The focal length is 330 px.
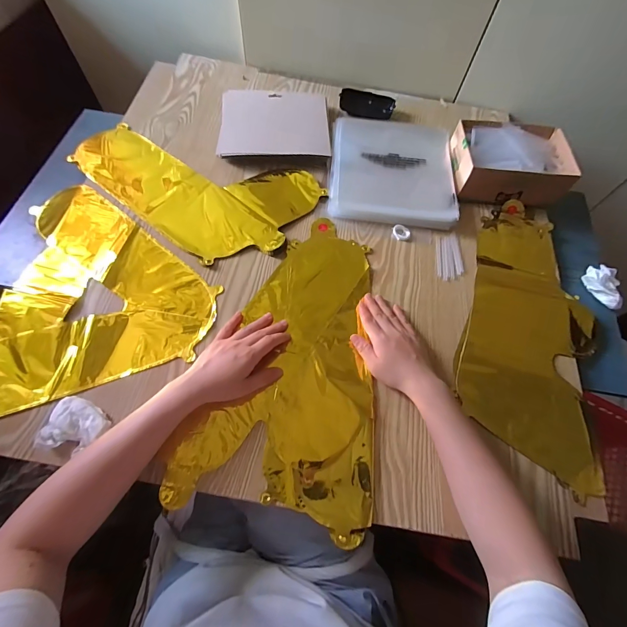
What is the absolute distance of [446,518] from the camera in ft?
1.265

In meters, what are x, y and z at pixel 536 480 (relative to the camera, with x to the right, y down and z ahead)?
(0.277, 0.207, 0.412)

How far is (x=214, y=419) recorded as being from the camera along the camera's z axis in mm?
414

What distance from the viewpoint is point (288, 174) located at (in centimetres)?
60.2

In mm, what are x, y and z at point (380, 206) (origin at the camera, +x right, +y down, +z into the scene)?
(115, -185, 571)

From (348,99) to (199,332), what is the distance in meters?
0.558

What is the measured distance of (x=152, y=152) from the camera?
60.3 centimetres

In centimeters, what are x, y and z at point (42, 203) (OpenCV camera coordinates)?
(-46.3, -18.8, 56.5)

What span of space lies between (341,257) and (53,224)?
47.0 cm

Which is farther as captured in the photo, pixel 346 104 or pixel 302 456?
pixel 346 104

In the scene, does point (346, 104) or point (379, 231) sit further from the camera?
point (346, 104)

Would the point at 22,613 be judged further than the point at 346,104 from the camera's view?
No

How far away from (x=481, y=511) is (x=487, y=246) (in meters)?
0.400

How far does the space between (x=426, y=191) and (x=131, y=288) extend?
503 millimetres

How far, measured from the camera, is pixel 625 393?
49.1 centimetres

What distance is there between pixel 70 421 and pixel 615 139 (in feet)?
3.940

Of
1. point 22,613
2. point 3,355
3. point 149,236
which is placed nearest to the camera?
point 22,613

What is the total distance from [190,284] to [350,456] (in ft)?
1.075

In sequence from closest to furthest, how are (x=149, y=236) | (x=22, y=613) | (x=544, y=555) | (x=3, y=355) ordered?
1. (x=22, y=613)
2. (x=544, y=555)
3. (x=3, y=355)
4. (x=149, y=236)

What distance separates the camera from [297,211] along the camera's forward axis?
559mm

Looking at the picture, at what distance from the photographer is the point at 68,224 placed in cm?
52.9

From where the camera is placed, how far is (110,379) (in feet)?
1.404

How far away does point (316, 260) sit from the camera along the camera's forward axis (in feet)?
1.728
